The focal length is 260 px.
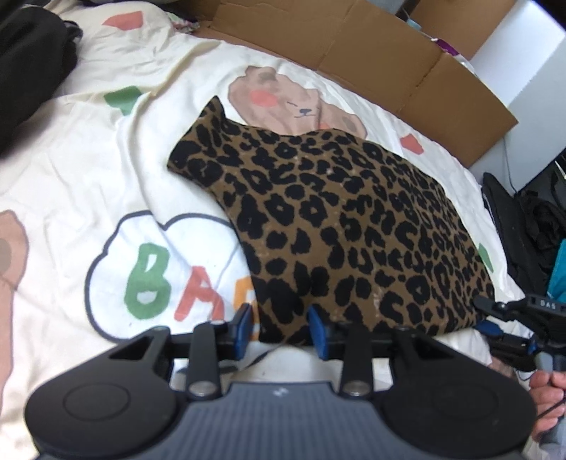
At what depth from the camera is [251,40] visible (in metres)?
0.483

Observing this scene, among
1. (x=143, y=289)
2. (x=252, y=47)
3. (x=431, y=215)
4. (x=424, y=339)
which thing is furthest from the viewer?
(x=252, y=47)

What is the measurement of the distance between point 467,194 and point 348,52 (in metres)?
0.398

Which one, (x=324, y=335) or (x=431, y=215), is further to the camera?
(x=431, y=215)

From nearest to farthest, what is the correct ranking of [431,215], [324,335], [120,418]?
[120,418], [324,335], [431,215]

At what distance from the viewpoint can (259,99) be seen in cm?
30.0

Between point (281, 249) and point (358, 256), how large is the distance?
62 mm

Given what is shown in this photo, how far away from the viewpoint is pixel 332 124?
1.104 ft

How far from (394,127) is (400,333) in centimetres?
46.9

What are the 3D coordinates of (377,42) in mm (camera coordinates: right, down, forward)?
(208, -443, 401)

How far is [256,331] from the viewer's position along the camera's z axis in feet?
0.504

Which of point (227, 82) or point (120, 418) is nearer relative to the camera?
point (120, 418)

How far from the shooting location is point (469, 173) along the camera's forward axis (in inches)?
19.29

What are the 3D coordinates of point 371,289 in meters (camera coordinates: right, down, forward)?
(0.067, 0.030, 0.185)

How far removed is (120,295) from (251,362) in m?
0.090

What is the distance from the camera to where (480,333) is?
0.237 m

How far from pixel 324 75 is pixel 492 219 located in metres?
0.493

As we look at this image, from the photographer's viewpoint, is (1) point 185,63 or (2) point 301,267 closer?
(2) point 301,267

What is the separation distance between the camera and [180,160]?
0.192m

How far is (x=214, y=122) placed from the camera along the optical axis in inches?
8.48

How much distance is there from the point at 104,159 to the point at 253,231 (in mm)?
151

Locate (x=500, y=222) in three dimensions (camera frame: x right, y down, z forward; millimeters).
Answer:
(470, -59, 410)

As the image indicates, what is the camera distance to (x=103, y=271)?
5.51 inches
